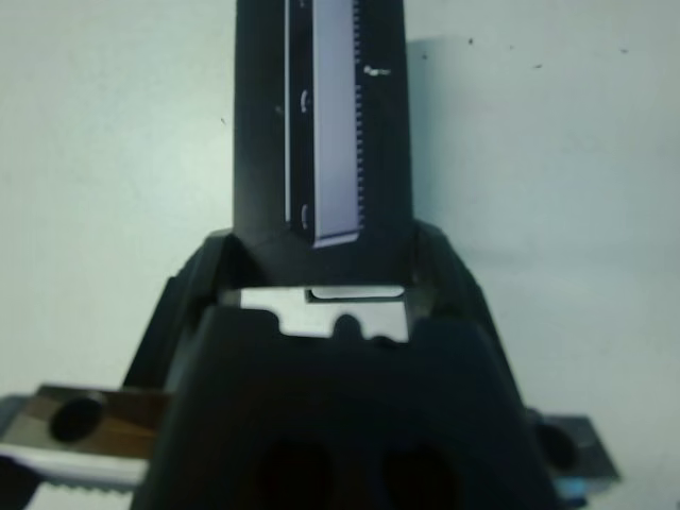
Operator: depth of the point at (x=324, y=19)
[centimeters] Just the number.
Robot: 10.0
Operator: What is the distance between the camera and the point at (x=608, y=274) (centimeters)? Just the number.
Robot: 14.2
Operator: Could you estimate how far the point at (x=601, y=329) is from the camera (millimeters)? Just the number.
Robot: 145
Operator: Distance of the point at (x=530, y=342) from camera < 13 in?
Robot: Yes.
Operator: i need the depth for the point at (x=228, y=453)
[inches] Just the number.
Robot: 1.5
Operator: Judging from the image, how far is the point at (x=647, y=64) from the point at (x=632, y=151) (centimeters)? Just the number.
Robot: 3.8
